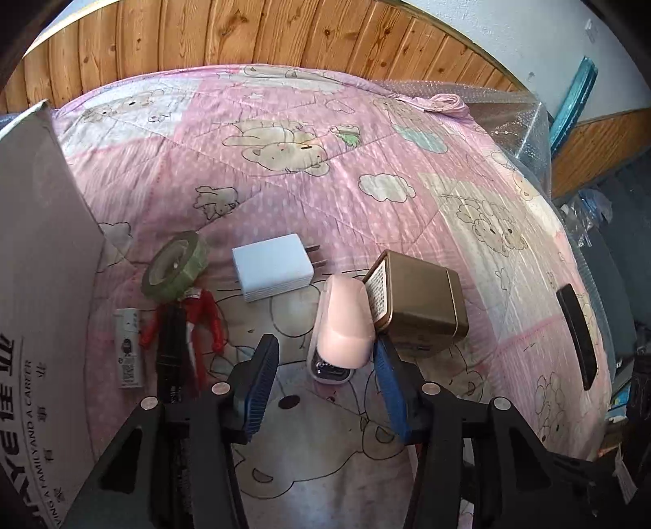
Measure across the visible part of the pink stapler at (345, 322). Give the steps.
Actual size ≈ 6.0 cm
Edge pixels: (333, 385), (355, 278)
Size in pixels = √((355 - 333)² + (385 - 278)²) = 109 px
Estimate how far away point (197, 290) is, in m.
0.129
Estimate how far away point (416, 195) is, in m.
0.245
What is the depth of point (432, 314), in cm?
11.6
